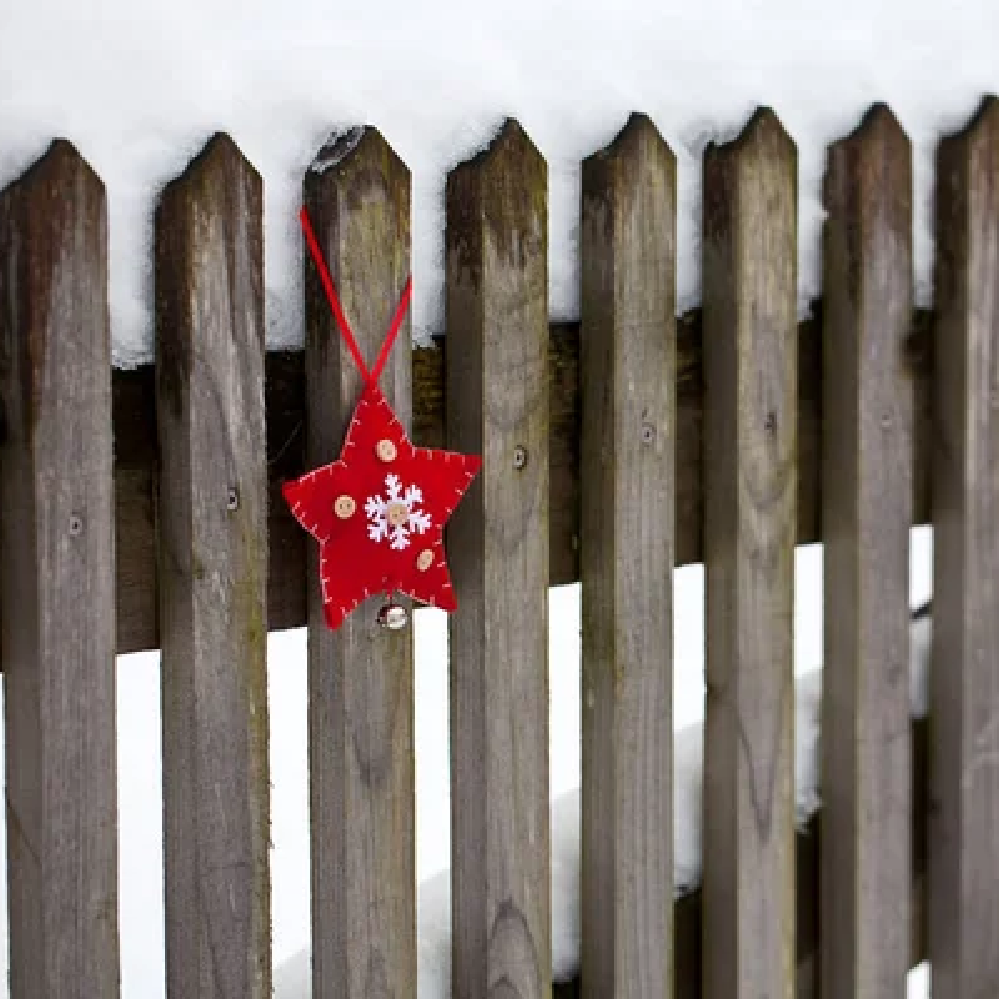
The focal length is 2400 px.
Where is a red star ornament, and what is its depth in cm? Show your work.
Pixel: (380, 513)
Opposite edges: (338, 625), (383, 393)
Size in pixels = sqrt((383 - 338)^2 + (625 - 393)^2) = 236 px
Actual size: about 12.0 cm
Depth = focal length * actual size / size in pixels = 2400 * 12.0 / 236 = 122.0 cm
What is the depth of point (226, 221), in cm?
116.1
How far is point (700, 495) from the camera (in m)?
1.412
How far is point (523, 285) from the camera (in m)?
1.265
